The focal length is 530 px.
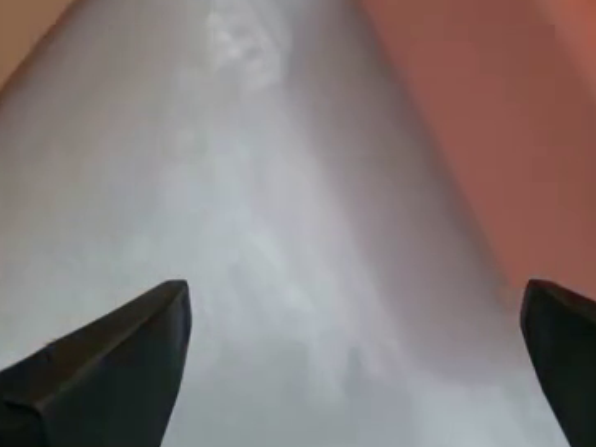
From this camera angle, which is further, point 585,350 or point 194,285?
point 194,285

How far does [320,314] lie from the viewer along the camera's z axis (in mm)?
205

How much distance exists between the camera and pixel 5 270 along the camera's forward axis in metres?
0.202

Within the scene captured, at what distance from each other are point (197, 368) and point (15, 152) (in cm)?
11.3

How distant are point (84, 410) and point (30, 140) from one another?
0.181 metres

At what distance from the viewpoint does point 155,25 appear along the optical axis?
236 millimetres

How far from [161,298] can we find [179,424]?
11.7 centimetres

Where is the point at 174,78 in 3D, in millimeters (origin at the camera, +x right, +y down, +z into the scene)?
(-53, -62, 230)

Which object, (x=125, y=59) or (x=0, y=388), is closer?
(x=0, y=388)

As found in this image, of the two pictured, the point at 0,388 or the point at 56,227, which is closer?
the point at 0,388

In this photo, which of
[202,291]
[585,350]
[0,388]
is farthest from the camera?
[202,291]

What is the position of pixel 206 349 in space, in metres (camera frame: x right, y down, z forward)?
(-0.034, 0.047, 0.199)

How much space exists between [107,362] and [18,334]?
0.488 feet

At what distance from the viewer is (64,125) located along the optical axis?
0.220 metres

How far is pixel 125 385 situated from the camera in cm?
7.6

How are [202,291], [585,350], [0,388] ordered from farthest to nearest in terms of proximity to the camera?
[202,291] > [585,350] > [0,388]

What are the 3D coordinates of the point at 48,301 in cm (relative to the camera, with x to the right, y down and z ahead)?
(-9.2, 2.9, 20.0)

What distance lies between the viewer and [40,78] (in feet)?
0.740

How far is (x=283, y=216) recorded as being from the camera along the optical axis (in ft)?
0.707

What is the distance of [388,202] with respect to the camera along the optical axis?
220mm

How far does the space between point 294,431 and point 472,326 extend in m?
0.079

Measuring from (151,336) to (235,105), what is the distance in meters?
0.159

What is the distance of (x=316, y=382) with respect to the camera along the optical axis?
0.198 meters
